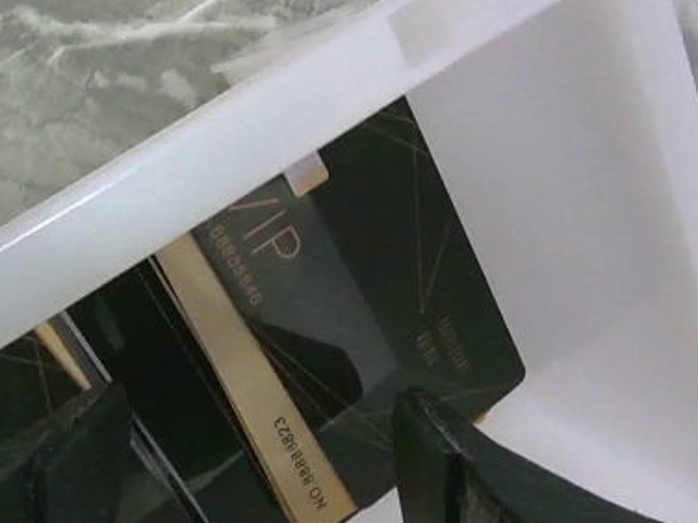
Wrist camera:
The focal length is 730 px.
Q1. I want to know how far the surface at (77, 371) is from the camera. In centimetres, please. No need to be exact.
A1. Estimated at 14 centimetres.

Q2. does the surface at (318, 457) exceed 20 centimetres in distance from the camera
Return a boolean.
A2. false

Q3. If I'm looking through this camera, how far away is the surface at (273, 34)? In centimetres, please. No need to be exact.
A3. That's 16 centimetres.

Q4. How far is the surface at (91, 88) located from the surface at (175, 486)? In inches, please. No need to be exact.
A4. My estimate is 3 inches.

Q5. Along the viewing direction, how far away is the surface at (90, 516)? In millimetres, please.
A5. It's roughly 114 millimetres from the lens.

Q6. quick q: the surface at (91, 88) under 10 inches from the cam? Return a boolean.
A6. true

